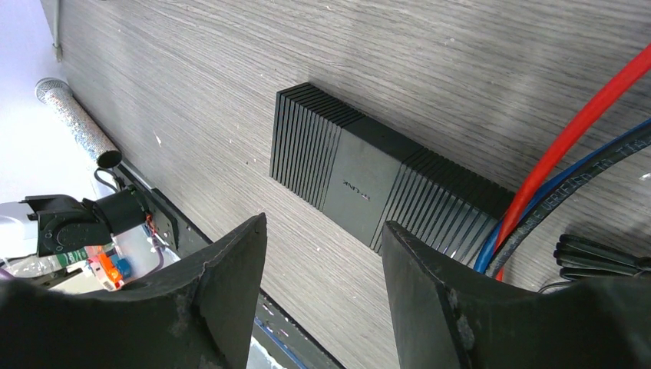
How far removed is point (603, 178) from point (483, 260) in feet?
0.193

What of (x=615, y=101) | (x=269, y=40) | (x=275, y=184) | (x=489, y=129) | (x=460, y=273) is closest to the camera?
(x=460, y=273)

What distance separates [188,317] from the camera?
0.226 ft

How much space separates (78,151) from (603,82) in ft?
2.900

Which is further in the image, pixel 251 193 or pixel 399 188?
pixel 251 193

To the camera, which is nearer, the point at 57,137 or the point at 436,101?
the point at 436,101

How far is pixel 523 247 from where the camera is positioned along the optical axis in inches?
6.56

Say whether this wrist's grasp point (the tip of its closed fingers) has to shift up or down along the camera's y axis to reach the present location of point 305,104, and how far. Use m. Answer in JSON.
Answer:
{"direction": "up", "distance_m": 0.064}

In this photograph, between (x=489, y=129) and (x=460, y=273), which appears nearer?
(x=460, y=273)

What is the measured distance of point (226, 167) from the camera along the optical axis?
1.095 feet

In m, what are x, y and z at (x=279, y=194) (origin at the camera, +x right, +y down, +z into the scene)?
(-0.042, 0.007, 0.289)

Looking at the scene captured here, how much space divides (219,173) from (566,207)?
0.975 ft

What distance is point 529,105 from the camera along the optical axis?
0.461 feet

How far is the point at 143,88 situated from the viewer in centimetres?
38.6

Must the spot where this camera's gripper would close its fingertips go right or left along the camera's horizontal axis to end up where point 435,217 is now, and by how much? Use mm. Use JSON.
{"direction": "right", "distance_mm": 56}

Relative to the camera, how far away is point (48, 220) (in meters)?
0.424

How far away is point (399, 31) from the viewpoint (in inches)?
6.46

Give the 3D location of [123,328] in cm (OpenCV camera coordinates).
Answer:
(-3.2, 2.2, 5.1)

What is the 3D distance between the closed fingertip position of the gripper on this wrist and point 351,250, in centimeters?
11.4

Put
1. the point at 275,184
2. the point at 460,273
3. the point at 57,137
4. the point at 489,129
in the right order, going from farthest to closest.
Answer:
the point at 57,137
the point at 275,184
the point at 489,129
the point at 460,273

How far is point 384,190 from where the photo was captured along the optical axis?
17.6 centimetres

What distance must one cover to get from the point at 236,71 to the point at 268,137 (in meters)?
0.057

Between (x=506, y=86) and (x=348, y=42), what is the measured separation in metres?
0.087

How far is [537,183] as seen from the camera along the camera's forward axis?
5.33 inches

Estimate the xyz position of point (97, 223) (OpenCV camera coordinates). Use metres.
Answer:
(-0.327, 0.053, 0.466)

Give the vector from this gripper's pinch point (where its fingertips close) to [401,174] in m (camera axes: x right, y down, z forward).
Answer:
(0.040, -0.022, 0.016)
